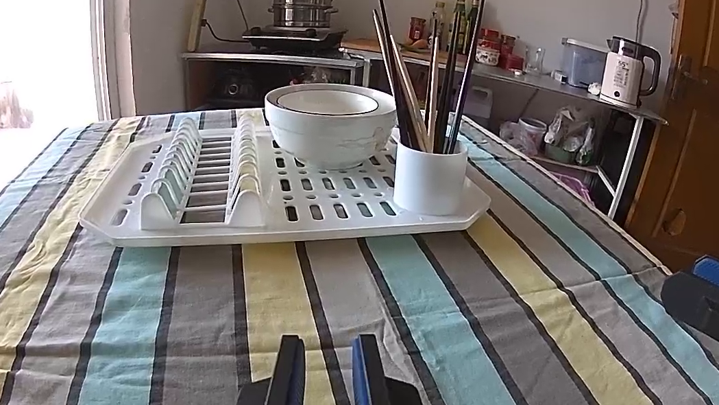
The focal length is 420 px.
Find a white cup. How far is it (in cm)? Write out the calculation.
Pixel: (426, 181)
Edges: (396, 175), (465, 179)
Size in pixels = √((465 − 396)² + (179 − 175)²) = 69 px
Actual size ≈ 6.5 cm
Distance from the camera = focal length × actual size ÷ size in pixels = 420 × 6.5 ÷ 69 = 39.6 cm
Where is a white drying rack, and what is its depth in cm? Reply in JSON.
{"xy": [190, 184], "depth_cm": 42.6}
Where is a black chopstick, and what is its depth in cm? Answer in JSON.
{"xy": [465, 85], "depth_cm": 38.9}
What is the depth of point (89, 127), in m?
0.62
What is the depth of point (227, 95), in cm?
167.4
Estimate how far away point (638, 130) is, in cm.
115.8
